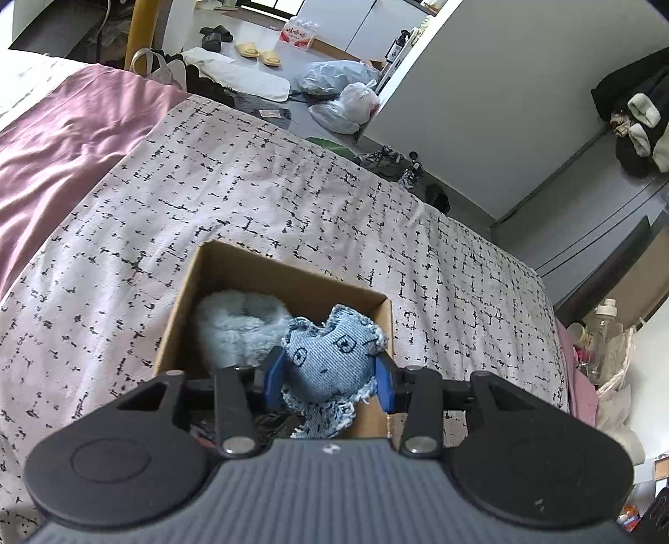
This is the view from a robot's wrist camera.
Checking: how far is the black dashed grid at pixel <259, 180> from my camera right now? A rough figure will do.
Around 38 centimetres.

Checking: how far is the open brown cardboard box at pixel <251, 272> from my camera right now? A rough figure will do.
Around 22 centimetres.

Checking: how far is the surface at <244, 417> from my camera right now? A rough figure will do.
Around 7 centimetres.

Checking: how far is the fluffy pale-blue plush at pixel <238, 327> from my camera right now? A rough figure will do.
Around 19 centimetres.

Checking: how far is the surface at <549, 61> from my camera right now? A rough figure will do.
Around 80 centimetres.

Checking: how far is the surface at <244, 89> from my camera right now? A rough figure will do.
Around 121 centimetres.

